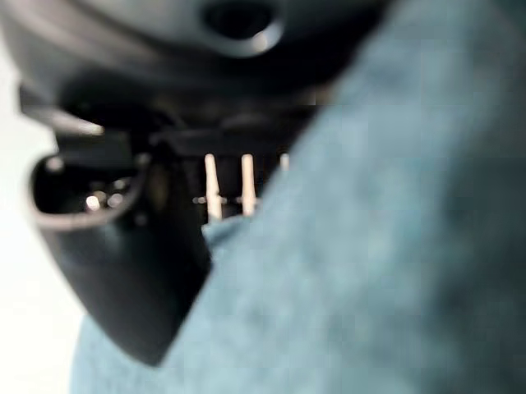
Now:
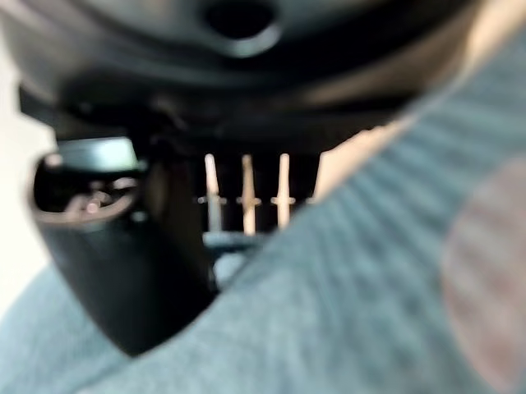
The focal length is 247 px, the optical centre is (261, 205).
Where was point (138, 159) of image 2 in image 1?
moved
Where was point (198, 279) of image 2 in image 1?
on the gripper
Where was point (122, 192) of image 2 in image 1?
on the gripper
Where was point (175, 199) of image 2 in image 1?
on the gripper
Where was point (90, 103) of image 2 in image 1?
on the gripper
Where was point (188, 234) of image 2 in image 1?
on the gripper
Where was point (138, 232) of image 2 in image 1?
on the gripper
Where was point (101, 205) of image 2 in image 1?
on the gripper
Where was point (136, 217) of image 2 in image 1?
on the gripper
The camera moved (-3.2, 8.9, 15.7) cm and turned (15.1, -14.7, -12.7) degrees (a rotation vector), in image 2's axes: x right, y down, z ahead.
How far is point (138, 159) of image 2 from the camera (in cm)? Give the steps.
Match in image 1: it moved, so can't triangulate
Estimated depth: about 7.3 cm
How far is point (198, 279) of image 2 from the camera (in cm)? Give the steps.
Match in image 1: it moves with the camera, so can't triangulate
Estimated depth: about 9.6 cm
